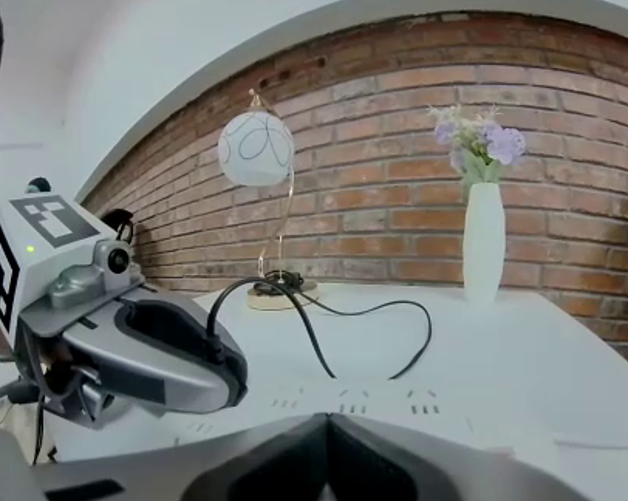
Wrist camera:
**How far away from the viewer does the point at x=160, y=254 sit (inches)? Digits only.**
41.3

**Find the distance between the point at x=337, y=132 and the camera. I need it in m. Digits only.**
0.604

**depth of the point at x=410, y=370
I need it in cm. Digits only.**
19.4

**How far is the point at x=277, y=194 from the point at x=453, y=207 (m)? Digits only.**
0.477

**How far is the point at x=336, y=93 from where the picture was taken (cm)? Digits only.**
59.7

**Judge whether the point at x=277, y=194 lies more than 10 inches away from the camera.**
yes

